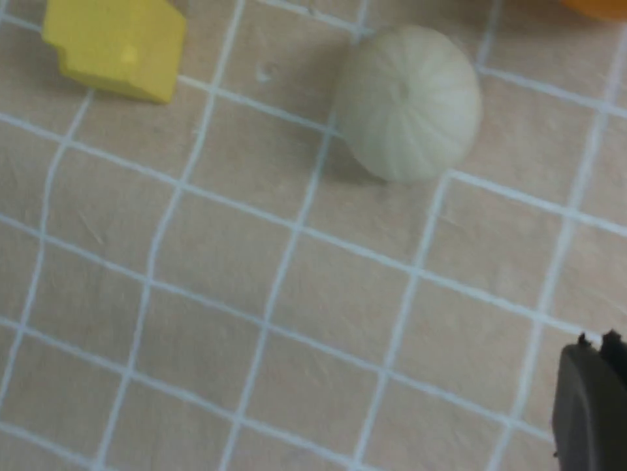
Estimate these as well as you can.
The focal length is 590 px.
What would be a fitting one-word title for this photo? Grid
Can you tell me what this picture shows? A pale, ridged, rounded object and a yellow block sit on a tan surface crossed by white grid lines, with a bit of something orange and a dark gripper-like part at the edges.
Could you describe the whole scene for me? The view looks down on a tan surface covered with slightly wavy white grid lines. A yellow block lies at the top left, and a pale, rounded object with ridges running out from its centre sits near the top middle. Part of something orange peeks in at the top right, and a dark gripper-like part shows at the lower right.
How much further from the camera does the spot at (266, 216) appear to be than the spot at (409, 170) (cm)? About 3.0 centimetres.
Which has the larger distance to the camera, the loose pleated bun at (408, 102) or the checked cloth at (225, 261)? The checked cloth.
If I drew a straight line from the loose pleated bun at (408, 102) to the checked cloth at (225, 261), how long would it be (cm)? About 9.3 centimetres.
